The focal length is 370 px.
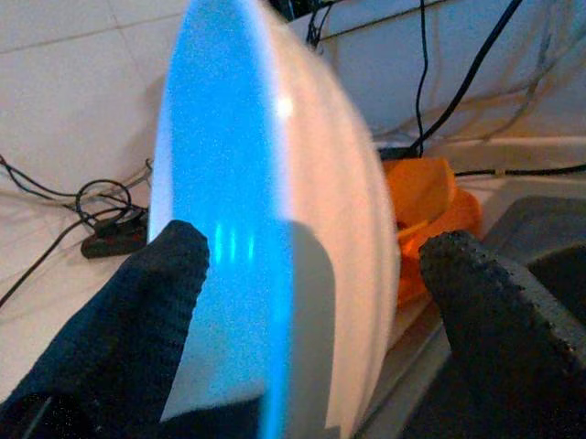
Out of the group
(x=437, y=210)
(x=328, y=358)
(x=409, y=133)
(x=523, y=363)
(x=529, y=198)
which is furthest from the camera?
(x=409, y=133)

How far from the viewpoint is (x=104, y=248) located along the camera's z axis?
58.0 centimetres

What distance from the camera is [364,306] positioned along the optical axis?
9.8cm

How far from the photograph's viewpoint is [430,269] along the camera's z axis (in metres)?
0.099

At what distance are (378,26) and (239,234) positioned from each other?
0.366m

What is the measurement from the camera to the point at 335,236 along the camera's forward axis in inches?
3.48

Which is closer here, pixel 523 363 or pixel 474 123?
pixel 523 363

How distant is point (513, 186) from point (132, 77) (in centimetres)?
68.0

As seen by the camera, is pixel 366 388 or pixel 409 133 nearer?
pixel 366 388

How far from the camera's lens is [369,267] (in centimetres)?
10.1

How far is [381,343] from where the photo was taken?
0.354 ft

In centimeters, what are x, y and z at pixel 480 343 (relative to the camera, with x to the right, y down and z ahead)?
(3.9, 2.7, 7.7)

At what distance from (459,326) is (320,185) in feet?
0.150

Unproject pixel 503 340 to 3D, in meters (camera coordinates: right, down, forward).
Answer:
(0.040, 0.024, 0.071)

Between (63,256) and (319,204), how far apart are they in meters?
0.696

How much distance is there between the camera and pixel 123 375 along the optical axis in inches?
2.46

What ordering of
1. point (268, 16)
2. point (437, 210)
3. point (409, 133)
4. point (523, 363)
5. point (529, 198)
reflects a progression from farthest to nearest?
1. point (409, 133)
2. point (529, 198)
3. point (437, 210)
4. point (268, 16)
5. point (523, 363)

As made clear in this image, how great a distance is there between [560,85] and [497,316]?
1.248 ft

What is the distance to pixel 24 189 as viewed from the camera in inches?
24.20

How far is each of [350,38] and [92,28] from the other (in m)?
0.484

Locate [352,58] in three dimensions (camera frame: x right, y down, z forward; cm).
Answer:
(8.1, -21.5, 50.5)

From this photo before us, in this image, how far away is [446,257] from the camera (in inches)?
3.63

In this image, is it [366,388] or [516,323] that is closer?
[516,323]
